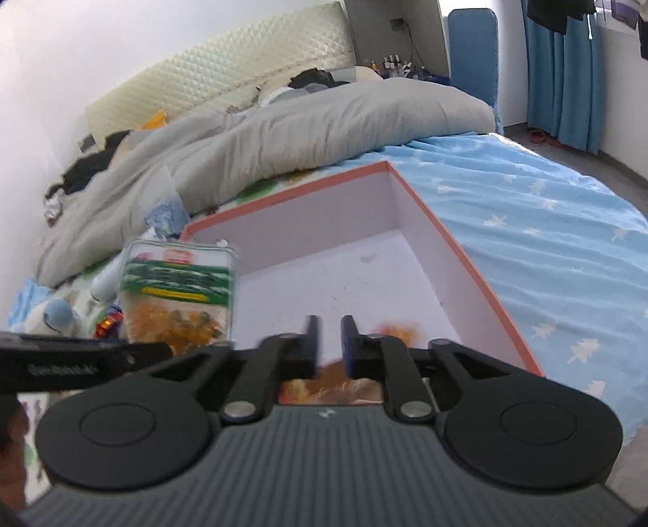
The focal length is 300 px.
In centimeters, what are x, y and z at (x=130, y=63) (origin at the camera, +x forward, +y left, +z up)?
(135.3, 129.3, 121.9)

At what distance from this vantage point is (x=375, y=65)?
165.2cm

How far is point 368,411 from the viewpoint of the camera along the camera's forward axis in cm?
5.6

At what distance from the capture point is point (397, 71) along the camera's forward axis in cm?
167.2

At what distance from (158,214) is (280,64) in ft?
4.70

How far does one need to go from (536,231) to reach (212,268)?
0.43m

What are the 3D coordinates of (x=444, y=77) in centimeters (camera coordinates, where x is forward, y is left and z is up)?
(148.1, -69.1, 103.4)

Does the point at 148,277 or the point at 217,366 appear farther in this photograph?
the point at 148,277

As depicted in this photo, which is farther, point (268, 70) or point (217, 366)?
point (268, 70)

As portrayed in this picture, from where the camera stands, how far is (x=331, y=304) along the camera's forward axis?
383mm

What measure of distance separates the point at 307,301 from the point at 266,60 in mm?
1709

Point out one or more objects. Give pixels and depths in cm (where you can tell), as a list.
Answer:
- green-labelled snack bag (177, 300): 21.0 cm
- bed (546, 226): 37.0 cm
- grey duvet (283, 134): 67.2 cm
- open pink-rimmed box (429, 259)

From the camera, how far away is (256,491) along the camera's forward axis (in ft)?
0.11

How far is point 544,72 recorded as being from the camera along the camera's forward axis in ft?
4.49

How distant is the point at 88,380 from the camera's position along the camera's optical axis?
9.0 centimetres

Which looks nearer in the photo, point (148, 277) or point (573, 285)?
point (148, 277)

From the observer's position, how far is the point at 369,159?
662mm

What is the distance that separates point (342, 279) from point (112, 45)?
216.2 cm
